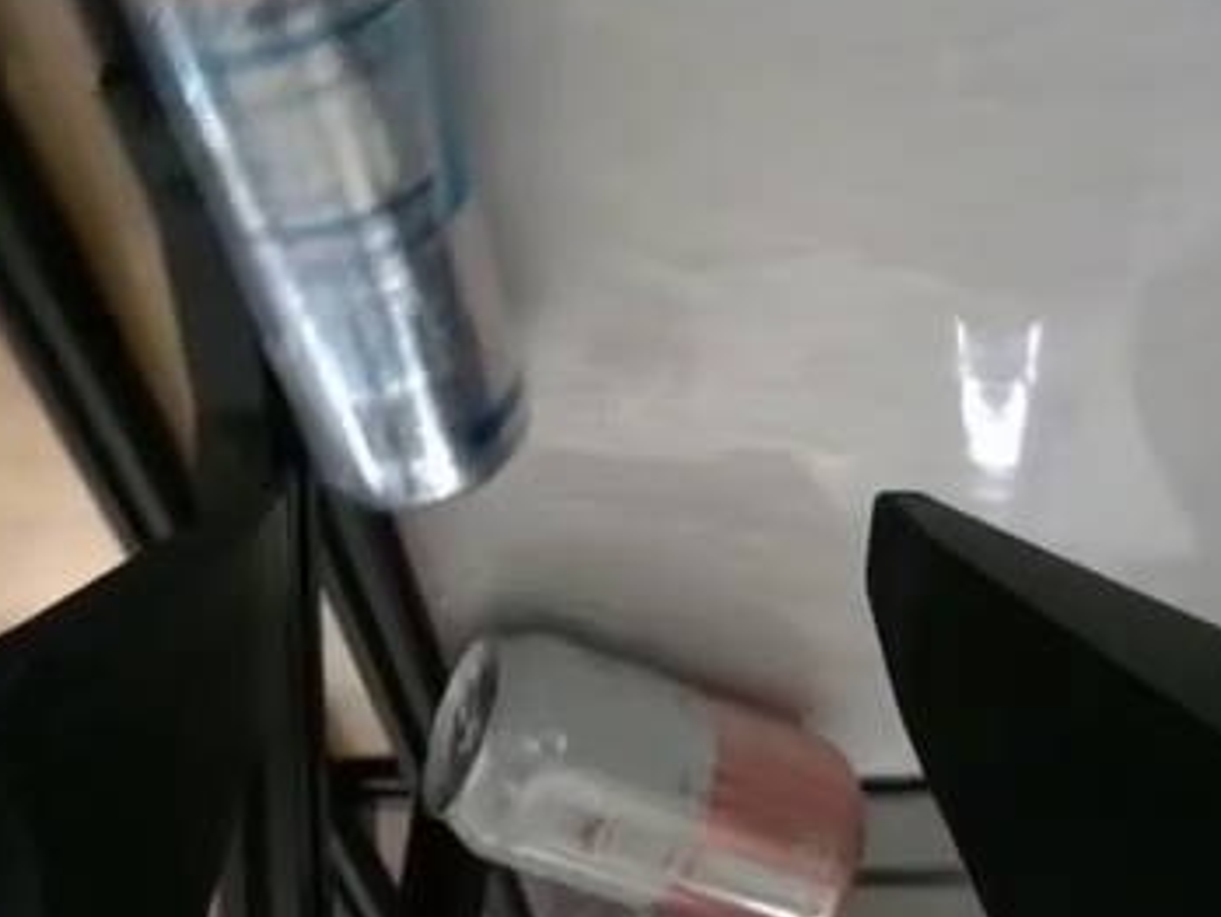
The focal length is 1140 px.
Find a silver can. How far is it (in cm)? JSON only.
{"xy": [316, 159], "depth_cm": 19.5}
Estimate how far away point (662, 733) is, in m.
0.319
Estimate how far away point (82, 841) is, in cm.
6.4
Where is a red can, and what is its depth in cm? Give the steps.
Position in the image: (652, 792)
Edge pixels: (436, 714), (853, 877)
Apparent size = √((853 − 436)² + (877 − 714)²) = 448 px
True size ≈ 12.6 cm
Depth = focal length × true size ÷ apparent size = 1140 × 12.6 ÷ 448 = 32.1 cm
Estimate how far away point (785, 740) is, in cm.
33.3
